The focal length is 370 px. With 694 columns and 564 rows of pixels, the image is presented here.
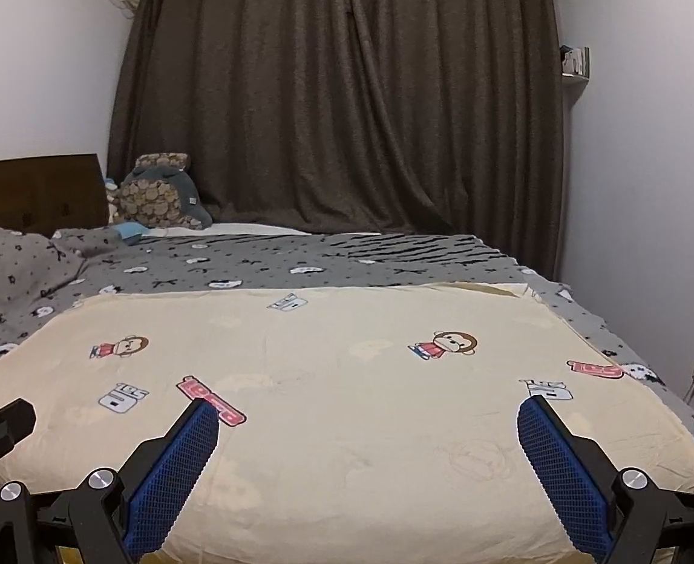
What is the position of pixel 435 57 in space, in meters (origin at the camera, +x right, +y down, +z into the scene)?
(0.429, -1.137, 1.603)

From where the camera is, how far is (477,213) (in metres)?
1.813

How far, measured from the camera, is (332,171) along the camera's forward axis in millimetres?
1758

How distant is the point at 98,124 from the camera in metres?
1.602

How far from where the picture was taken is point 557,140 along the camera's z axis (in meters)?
1.627

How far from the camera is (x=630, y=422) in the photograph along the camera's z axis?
1.110 ft

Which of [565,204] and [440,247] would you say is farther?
[565,204]

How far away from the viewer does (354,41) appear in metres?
1.570

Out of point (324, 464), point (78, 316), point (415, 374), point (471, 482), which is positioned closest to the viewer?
point (471, 482)

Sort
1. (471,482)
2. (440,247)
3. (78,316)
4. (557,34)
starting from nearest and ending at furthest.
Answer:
(471,482) < (78,316) < (440,247) < (557,34)

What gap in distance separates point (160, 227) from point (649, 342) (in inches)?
92.81

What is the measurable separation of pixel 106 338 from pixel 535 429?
2.469 feet

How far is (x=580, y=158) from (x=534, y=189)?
1.094 ft

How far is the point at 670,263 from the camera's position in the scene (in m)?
1.043

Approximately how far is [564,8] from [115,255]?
2601 mm

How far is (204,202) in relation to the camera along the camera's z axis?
191.3 cm

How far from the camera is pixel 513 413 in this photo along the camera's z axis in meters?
0.405

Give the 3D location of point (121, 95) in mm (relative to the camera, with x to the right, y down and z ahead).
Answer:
(-1314, -1089, 1683)

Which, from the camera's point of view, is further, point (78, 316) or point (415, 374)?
point (78, 316)

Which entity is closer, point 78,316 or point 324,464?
point 324,464

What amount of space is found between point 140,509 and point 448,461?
1.125ft

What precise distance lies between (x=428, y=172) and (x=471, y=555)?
173.7 centimetres

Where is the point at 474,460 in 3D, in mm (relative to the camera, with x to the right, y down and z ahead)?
(130, 183, 336)
